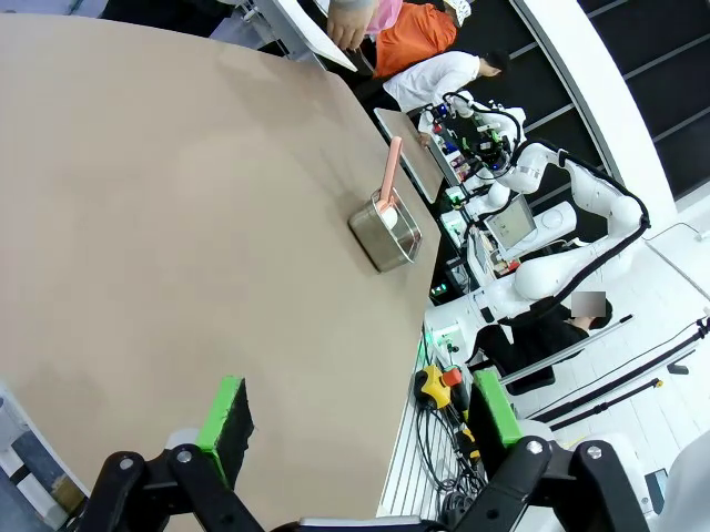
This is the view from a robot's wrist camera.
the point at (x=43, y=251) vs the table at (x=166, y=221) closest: point at (x=43, y=251)
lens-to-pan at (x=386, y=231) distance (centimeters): 60
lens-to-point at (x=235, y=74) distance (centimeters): 54
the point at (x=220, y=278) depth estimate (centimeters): 34
